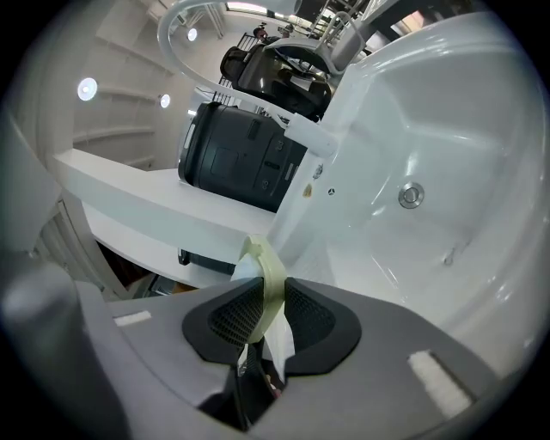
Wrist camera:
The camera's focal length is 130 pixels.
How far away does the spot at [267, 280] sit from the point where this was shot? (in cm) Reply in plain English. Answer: Along the camera's viewing axis, the spot at [267, 280] is 10.7 centimeters out.
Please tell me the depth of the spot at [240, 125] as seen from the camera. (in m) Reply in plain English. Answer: The spot at [240, 125] has a depth from the camera of 0.588 meters.
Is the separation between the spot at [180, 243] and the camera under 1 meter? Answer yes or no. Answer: Yes
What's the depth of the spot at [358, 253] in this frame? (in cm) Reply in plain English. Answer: The estimated depth of the spot at [358, 253] from the camera is 25.7 centimeters.
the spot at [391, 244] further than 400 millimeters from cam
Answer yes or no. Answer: No
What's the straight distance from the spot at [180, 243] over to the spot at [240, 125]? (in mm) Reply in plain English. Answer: In the real scene, the spot at [180, 243] and the spot at [240, 125] are separated by 648 millimeters, point to point.
